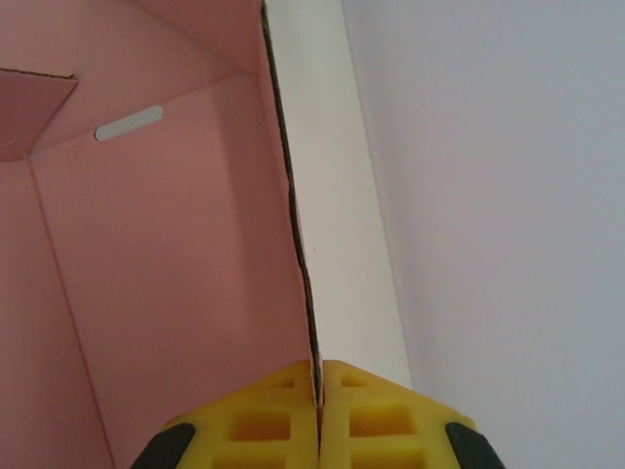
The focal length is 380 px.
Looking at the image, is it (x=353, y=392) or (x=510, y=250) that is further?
(x=510, y=250)

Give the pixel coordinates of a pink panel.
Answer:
(167, 253)

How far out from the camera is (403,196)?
0.48 m

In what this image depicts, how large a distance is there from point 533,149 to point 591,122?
54 mm

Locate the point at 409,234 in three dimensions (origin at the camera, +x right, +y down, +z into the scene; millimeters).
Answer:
(122, 0, 488)

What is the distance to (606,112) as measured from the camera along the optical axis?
0.37m

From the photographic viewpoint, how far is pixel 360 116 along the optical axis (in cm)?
43.0

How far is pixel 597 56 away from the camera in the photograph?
1.193 ft

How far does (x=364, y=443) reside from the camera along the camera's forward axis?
0.193 feet

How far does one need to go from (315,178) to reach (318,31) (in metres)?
0.15

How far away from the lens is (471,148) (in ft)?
1.43

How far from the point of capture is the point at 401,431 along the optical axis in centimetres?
6.9

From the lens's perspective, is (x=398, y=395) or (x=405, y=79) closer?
(x=398, y=395)

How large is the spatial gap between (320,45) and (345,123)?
7.8 centimetres

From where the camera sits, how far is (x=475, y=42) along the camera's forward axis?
41.5 centimetres

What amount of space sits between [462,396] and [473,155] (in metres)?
0.31

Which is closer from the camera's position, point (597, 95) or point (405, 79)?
point (597, 95)

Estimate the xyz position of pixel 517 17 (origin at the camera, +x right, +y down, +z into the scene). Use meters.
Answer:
(0.210, -0.225, 0.391)
